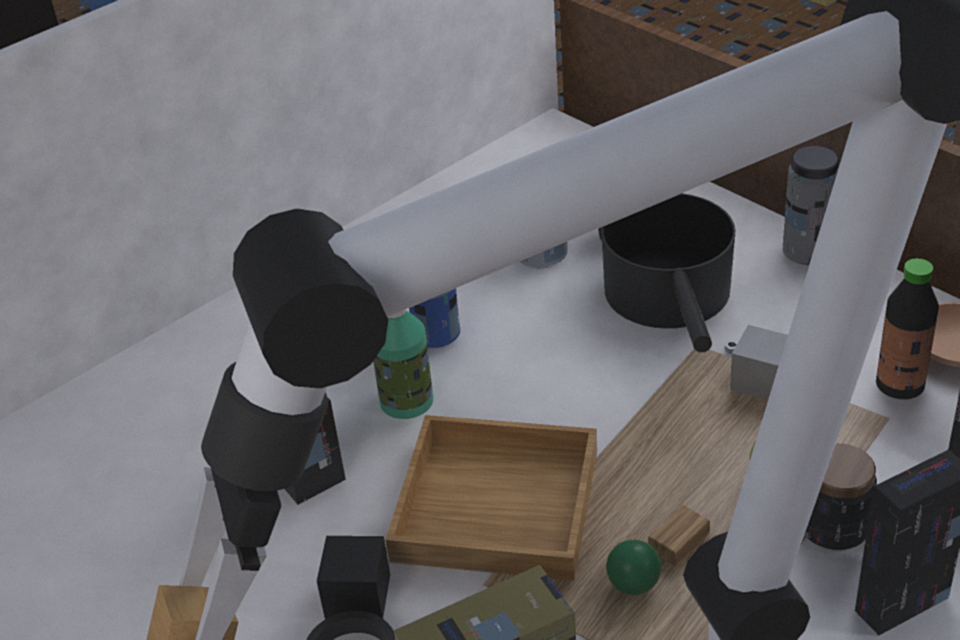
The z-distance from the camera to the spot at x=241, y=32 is 173 centimeters.
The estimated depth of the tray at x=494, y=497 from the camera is 156 centimeters.
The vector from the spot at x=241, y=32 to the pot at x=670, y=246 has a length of 63 centimeters.
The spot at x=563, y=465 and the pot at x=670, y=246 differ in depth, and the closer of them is the spot at x=563, y=465.
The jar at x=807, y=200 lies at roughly 178 centimeters from the camera.
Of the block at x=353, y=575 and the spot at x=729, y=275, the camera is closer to the block at x=353, y=575.
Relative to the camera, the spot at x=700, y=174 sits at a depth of 89 centimeters.
